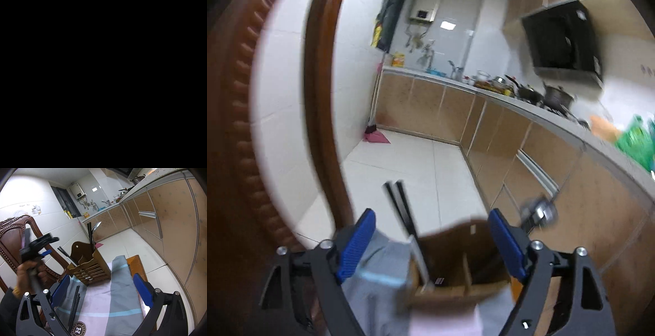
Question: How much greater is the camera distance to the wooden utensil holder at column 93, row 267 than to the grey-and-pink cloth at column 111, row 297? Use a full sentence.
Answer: With the grey-and-pink cloth at column 111, row 297 set to zero depth, the wooden utensil holder at column 93, row 267 sits at 6 cm.

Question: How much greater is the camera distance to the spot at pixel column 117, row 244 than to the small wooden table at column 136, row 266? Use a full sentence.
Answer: With the small wooden table at column 136, row 266 set to zero depth, the spot at pixel column 117, row 244 sits at 133 cm.

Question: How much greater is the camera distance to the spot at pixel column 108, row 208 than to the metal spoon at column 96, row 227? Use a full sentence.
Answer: With the metal spoon at column 96, row 227 set to zero depth, the spot at pixel column 108, row 208 sits at 162 cm.

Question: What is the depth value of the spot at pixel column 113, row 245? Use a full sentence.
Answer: The camera depth at the spot at pixel column 113, row 245 is 172 cm.

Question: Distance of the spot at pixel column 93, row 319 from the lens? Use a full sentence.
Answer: The z-distance from the camera to the spot at pixel column 93, row 319 is 19 cm.

